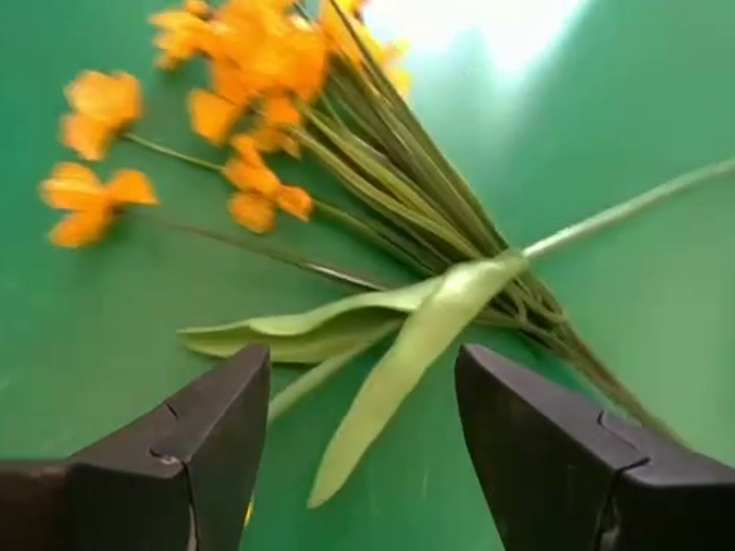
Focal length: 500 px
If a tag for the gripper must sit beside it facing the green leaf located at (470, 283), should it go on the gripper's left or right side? right
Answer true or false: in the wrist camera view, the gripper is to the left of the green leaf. true
